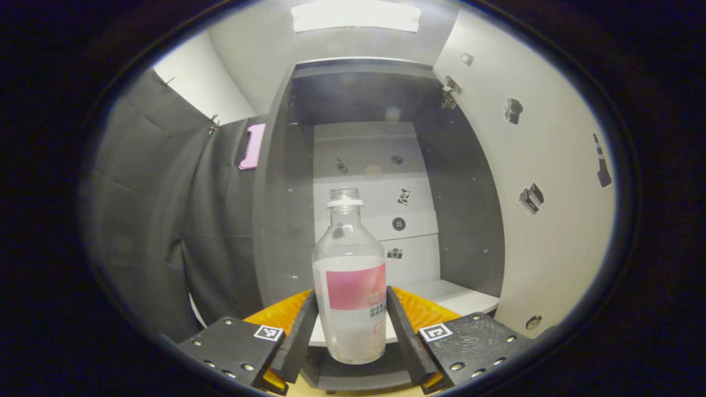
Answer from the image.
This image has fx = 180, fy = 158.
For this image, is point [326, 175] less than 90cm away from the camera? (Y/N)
Y
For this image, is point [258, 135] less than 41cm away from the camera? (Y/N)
N
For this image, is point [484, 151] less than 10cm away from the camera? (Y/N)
N
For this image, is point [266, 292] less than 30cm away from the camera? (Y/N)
Y
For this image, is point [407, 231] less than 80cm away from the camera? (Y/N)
Y
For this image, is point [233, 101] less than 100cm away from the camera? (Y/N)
N
